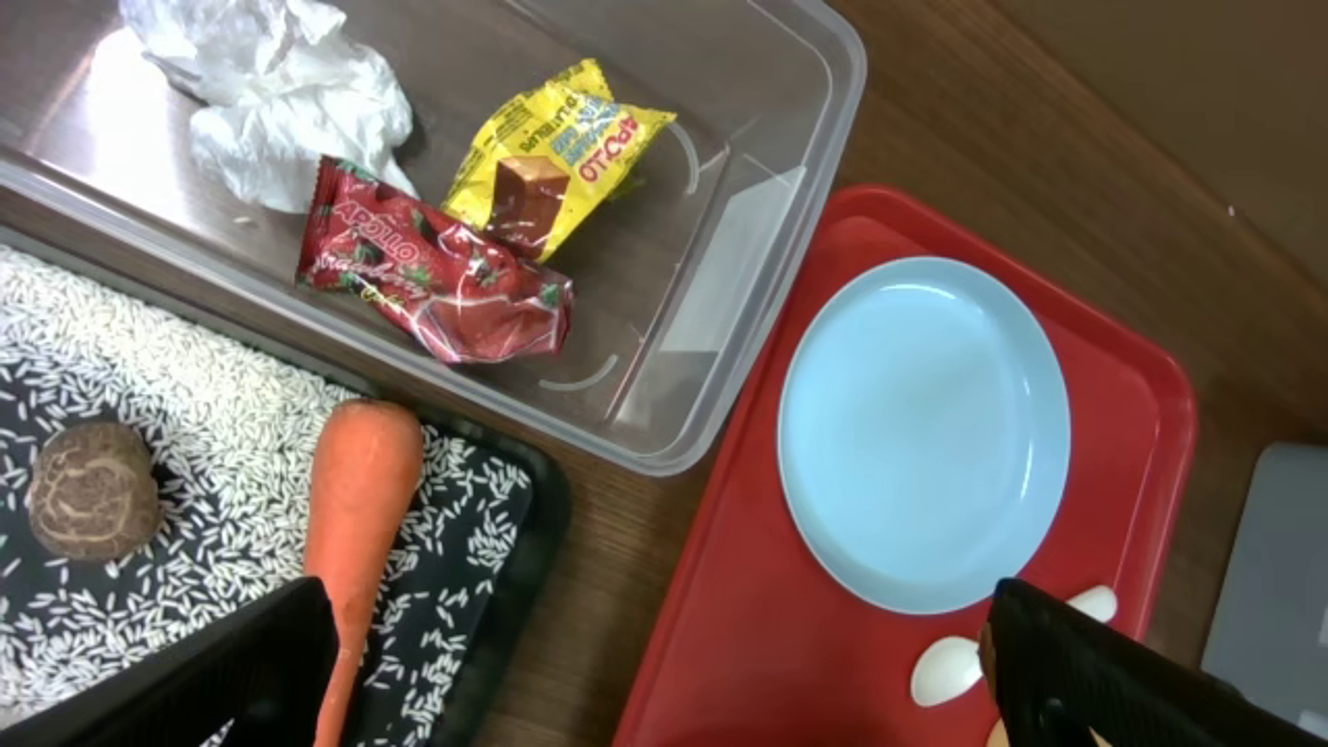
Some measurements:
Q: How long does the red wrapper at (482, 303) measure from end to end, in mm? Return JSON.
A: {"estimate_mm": 106}
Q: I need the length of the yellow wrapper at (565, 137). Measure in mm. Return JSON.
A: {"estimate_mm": 82}
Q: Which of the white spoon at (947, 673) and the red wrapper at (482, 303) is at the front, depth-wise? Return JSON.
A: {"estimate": "red wrapper"}
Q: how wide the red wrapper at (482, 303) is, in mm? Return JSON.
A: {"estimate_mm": 48}
